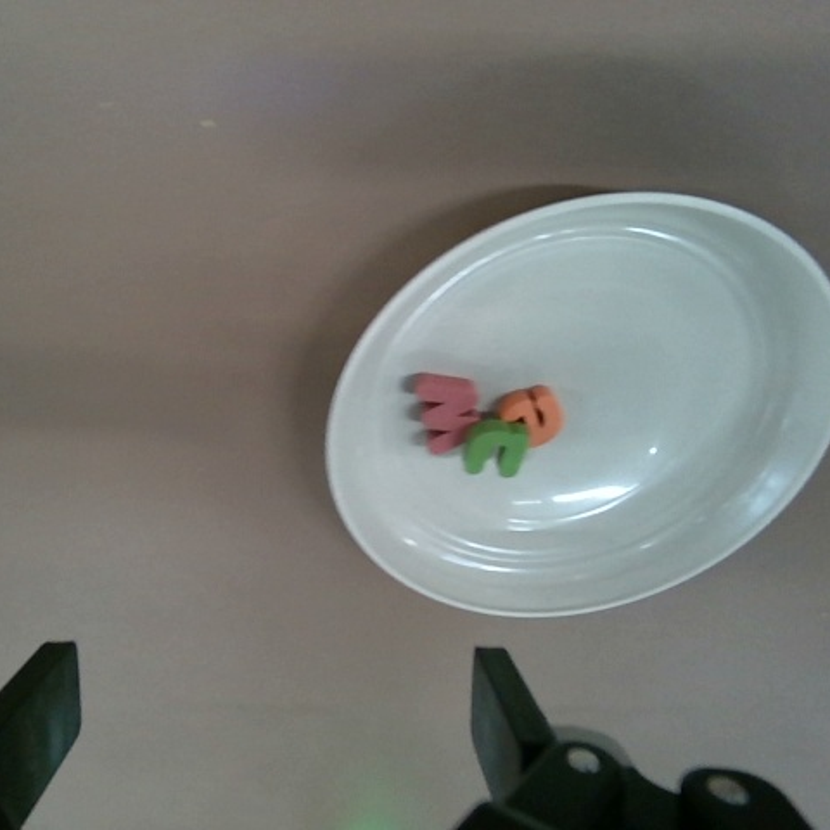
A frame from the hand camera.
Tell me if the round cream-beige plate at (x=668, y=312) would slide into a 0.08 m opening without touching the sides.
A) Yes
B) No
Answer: B
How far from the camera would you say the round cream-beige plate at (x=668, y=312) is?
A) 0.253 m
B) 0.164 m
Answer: A
